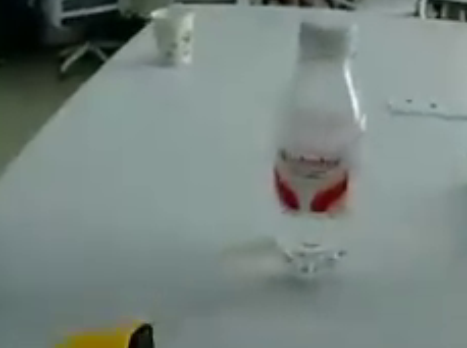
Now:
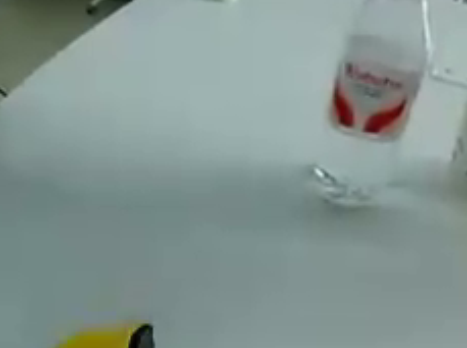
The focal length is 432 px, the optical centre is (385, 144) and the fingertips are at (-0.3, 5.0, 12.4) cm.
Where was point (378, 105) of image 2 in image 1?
[320, 185]
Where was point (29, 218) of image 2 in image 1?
[20, 333]
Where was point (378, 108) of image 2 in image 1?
[321, 188]
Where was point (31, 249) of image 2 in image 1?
out of view
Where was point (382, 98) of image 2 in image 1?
[322, 178]
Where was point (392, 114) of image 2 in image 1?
[336, 192]
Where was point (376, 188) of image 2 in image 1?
[341, 251]
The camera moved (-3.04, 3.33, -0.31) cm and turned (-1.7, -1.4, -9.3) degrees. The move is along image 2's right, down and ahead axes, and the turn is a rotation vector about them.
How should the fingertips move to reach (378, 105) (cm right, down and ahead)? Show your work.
Same point in image 1: (320, 185)
Lens distortion: small
With the camera's turn undone = (320, 185) rotated by (1.7, 1.4, 9.3) degrees = (326, 162)
Disparity in y = 162 - 105 = 57 px
Pixels from centre = 162 - 144 = 18 px
Depth = (focal length · move down - pixels from centre · move ahead) / disparity = (432 · 3.33 - 18 · (-0.31)) / 57 = (1438.56 - (-5.58)) / 57 = 1444.14 / 57 = 25.3 cm
Right of the camera = (x - centre x) · depth / focal length = (378 - 385) · 25.3 / 432 = -0.4 cm
Down from the camera = (y - centre y) · depth / focal length = (105 - 144) · 25.3 / 432 = -2.3 cm
Offset = (right, down, depth) - fingertips = (-0.4, -2.3, 25.3) - (-0.3, 5.0, 12.4) = (-0.1, -7.3, 12.9) cm
Is that point where the fingertips would close? no
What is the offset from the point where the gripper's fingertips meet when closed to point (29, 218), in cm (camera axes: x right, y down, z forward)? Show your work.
Same point in image 1: (20, 333)
Lens distortion: too large to triangulate
Depth by eye ≈ 20.2 cm
Right of the camera ≈ -22.6 cm
Down from the camera ≈ 4.7 cm
Offset = (right, down, depth) - fingertips = (-22.6, 4.7, 20.2) - (-0.3, 5.0, 12.4) = (-22.3, -0.3, 7.8) cm
Is that point where the fingertips would close? no
